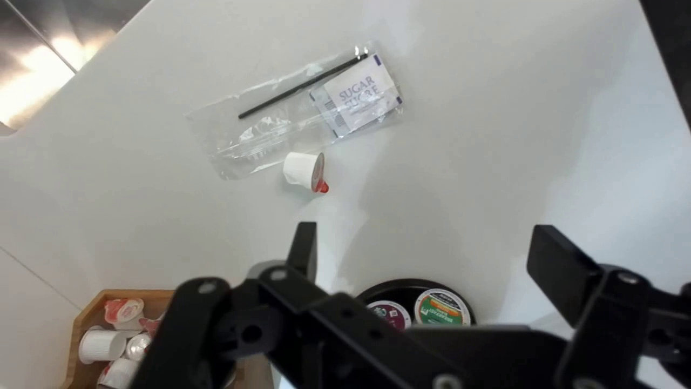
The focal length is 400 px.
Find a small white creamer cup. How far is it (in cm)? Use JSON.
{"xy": [300, 169], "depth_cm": 32.6}
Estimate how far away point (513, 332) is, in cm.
9.5
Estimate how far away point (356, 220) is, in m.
0.376
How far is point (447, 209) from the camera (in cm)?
36.6
